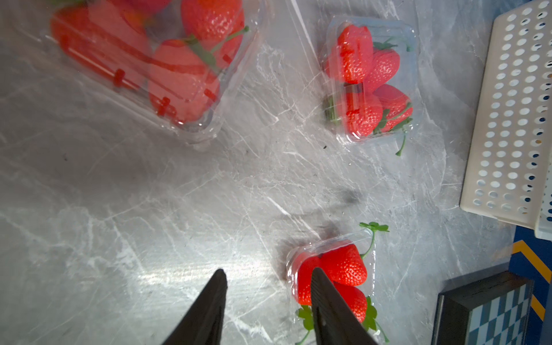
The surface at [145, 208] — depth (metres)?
0.136 m
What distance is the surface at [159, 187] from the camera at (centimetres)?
13.9 cm
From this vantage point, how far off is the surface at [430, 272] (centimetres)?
30.8 cm
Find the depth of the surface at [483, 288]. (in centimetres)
36.0 cm
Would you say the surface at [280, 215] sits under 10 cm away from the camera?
No
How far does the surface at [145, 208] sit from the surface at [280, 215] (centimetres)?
10.9 cm
